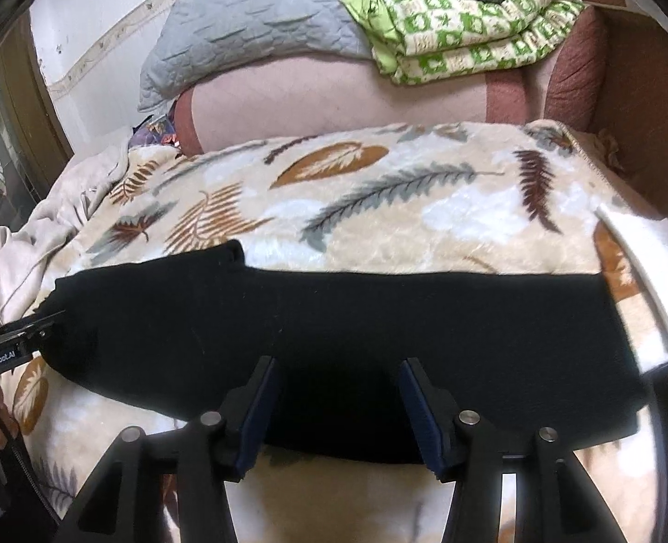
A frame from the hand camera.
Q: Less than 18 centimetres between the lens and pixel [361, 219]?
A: Nope.
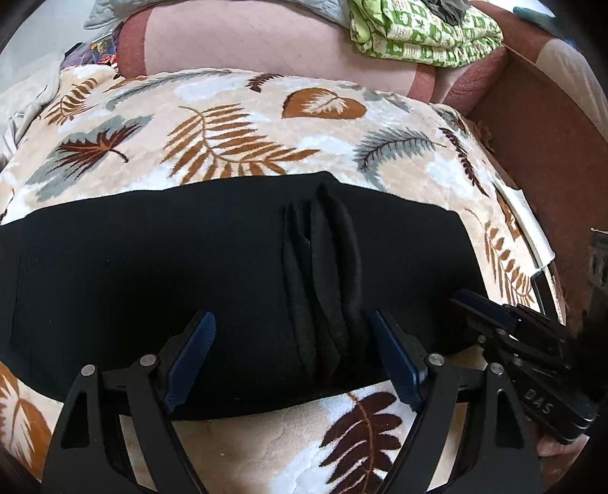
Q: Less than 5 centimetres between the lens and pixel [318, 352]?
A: Nope.
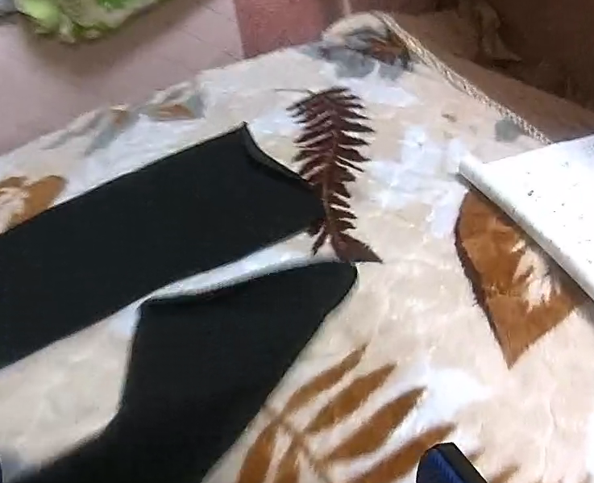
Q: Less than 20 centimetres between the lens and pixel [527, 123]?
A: Nope.
